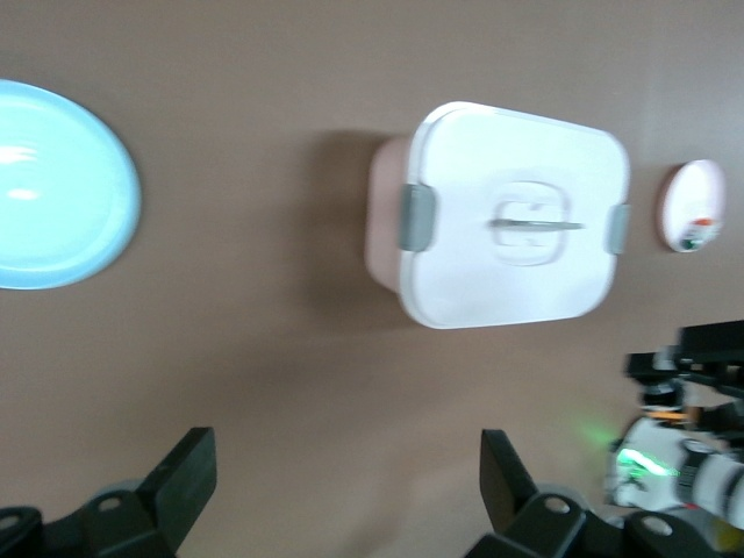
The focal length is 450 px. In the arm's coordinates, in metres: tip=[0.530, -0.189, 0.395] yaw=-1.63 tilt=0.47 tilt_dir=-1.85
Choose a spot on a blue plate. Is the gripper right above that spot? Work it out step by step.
Blue plate: at (68, 174)
Going straight down, the gripper lands at: (211, 282)
Error right in the image ~ -0.123 m
Error up in the image ~ 0.120 m
Image right, in the arm's axes = (cos(yaw), sin(yaw)) = (cos(-1.63), sin(-1.63)) = (-0.059, -0.998)
Image up, in the arm's axes = (-sin(yaw), cos(yaw)) = (0.998, -0.059)
Move = error right * image right + error up * image up = -0.123 * (-0.059, -0.998) + 0.120 * (0.998, -0.059) = (0.127, 0.116) m
Target = tip + move = (0.530, -0.189) + (0.127, 0.116) = (0.657, -0.073) m
Distance to move = sqrt(0.127**2 + 0.116**2) = 0.172 m
Lined up (within 0.02 m)? 0.172 >= 0.02, so no
